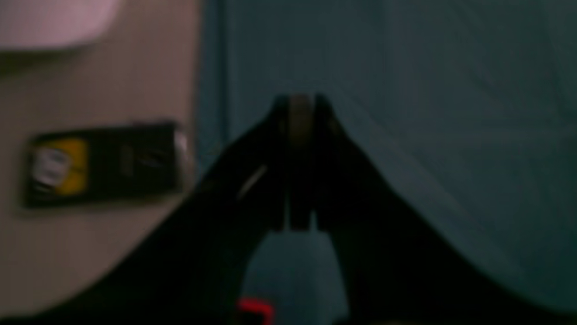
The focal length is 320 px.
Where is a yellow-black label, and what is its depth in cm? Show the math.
Pixel: (102, 165)
Endpoints: (96, 128), (103, 200)
Apparent size = √((103 − 96)² + (200 − 128)²) = 72 px
Actual size ≈ 6.5 cm
Depth = focal length × actual size / apparent size = 320 × 6.5 / 72 = 28.9 cm
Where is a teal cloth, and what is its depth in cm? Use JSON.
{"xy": [476, 77], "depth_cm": 26.9}
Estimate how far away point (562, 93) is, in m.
0.259
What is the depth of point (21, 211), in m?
0.286
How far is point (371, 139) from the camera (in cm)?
26.8
